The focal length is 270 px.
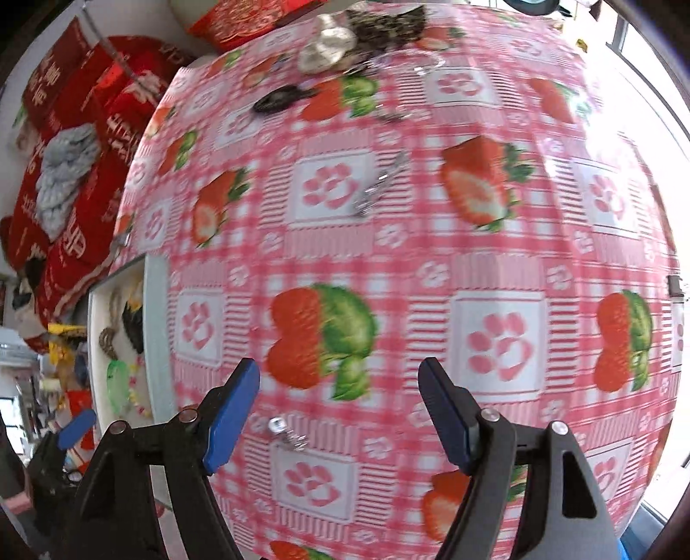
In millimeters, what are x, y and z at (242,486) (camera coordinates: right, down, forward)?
(-91, 183, 193)

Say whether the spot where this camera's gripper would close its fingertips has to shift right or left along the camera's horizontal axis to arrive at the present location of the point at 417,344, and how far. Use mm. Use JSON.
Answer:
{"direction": "right", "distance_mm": 51}

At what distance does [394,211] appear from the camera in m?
0.19

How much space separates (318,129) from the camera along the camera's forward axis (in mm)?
222

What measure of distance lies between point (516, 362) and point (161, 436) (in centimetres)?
19.2

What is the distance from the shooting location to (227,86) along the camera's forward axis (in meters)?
0.30

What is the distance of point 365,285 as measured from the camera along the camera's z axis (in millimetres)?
184

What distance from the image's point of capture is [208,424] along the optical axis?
0.222 feet

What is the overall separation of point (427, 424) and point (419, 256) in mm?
114

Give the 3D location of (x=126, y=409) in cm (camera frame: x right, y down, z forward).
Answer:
(-29.3, 15.9, 25.4)

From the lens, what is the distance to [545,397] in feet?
0.43

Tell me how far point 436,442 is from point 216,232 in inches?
10.32

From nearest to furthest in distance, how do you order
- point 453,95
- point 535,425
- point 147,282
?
point 535,425, point 453,95, point 147,282

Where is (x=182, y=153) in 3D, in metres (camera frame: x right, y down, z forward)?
(-0.226, -0.206, 0.298)

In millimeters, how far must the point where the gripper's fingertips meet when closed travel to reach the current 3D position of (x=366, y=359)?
51

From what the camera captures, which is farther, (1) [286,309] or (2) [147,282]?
(2) [147,282]

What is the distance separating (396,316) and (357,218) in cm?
7.8

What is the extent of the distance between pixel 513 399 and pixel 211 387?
24.5 centimetres

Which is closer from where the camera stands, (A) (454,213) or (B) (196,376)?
(A) (454,213)

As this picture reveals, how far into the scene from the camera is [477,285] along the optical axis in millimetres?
159

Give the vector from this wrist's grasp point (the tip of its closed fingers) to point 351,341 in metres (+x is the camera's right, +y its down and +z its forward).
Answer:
(0.008, -0.004, 0.052)

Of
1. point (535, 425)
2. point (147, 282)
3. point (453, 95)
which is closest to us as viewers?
point (535, 425)

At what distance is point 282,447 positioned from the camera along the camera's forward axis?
0.18 metres

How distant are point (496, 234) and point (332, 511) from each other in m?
0.25

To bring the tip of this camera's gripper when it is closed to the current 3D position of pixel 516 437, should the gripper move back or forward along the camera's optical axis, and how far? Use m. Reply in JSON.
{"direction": "back", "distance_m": 0.073}

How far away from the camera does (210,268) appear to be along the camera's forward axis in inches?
9.22
